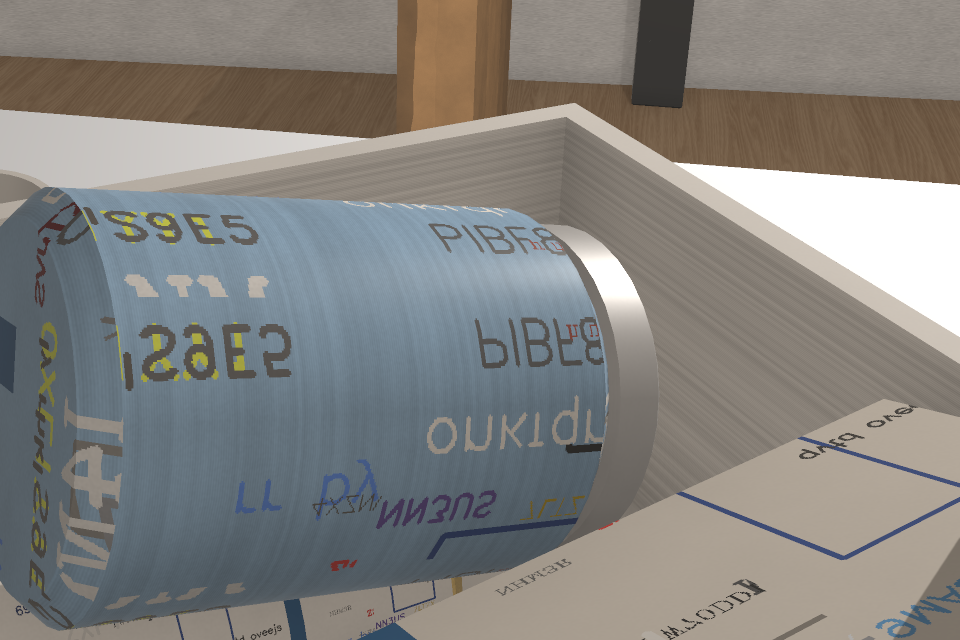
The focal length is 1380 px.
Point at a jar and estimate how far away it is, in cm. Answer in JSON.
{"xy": [302, 398], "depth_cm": 25.4}
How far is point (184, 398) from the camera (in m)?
0.242
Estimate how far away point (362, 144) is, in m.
0.415
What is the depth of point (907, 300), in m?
0.597
